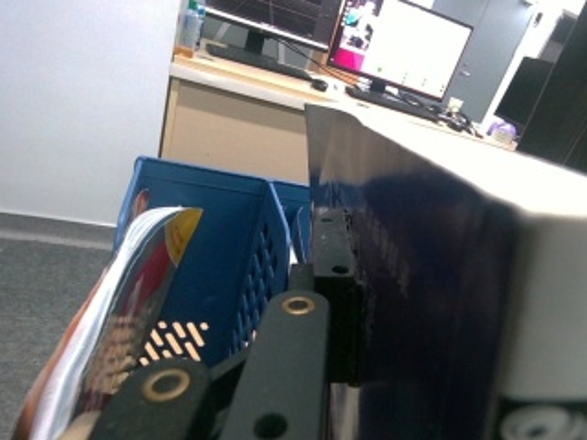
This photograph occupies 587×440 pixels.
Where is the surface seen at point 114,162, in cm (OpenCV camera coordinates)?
(-61.8, -20.1, 143.1)

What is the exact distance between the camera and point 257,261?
0.276 metres

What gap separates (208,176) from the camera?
0.886 ft

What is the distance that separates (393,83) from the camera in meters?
1.854

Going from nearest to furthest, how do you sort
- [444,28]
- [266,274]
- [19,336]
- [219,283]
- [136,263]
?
1. [136,263]
2. [266,274]
3. [219,283]
4. [19,336]
5. [444,28]

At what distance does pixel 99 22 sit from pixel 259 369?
1.413 metres

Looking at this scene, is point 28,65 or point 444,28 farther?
point 444,28

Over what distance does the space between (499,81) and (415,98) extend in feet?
9.810

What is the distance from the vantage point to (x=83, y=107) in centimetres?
132.2

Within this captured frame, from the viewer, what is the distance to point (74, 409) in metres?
0.114

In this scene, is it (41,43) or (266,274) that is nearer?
(266,274)

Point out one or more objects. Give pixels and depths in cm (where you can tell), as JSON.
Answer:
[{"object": "box", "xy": [237, 239], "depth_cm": 29.8}, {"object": "magazine", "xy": [446, 303]}]

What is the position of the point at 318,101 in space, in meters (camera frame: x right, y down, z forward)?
(0.093, -0.432, 1.451)

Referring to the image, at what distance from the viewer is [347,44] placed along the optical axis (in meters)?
1.738

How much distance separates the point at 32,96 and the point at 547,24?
14.495ft

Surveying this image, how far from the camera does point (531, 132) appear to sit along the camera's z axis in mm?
1399

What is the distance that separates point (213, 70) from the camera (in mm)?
1372
